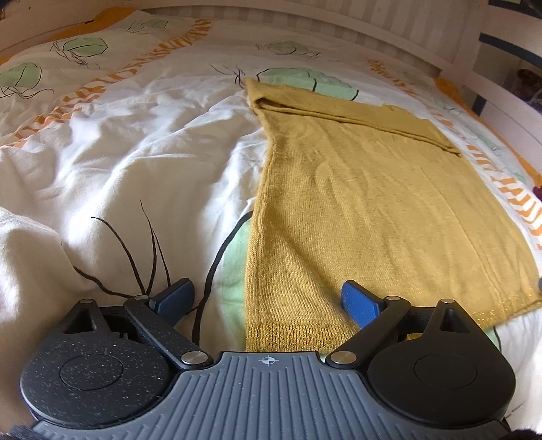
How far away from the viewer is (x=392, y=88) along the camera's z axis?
630mm

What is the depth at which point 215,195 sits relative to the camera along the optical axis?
6.97 inches

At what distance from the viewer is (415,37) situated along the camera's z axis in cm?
90.2

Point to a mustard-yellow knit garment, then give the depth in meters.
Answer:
(366, 202), 0.206 meters

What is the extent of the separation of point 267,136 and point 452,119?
740mm

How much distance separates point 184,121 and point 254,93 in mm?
133

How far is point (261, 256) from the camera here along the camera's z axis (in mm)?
140

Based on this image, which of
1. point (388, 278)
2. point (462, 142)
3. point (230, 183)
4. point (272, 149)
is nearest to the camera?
point (388, 278)

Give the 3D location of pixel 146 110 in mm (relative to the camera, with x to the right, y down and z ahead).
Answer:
(-152, -145, 265)

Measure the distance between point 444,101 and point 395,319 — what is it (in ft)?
3.730

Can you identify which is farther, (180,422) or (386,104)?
(386,104)

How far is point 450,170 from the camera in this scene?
0.300 m

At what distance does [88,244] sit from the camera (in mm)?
103

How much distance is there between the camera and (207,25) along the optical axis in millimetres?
842

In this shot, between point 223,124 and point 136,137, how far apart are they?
0.095 meters

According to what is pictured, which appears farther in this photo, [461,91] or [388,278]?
[461,91]

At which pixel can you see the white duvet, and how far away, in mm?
[135,152], 170 mm

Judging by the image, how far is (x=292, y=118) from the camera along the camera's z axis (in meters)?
0.310

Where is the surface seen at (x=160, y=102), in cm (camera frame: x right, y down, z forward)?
(-14.4, -16.5, 28.6)
